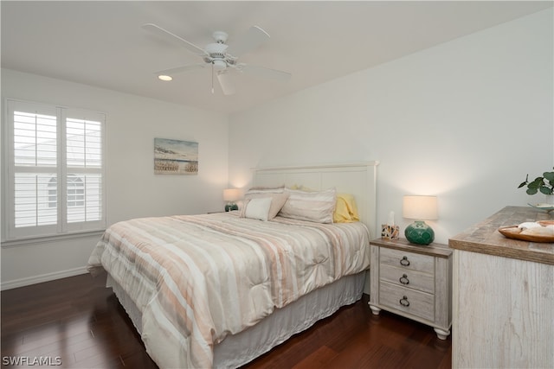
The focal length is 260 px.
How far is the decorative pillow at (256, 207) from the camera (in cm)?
306.2
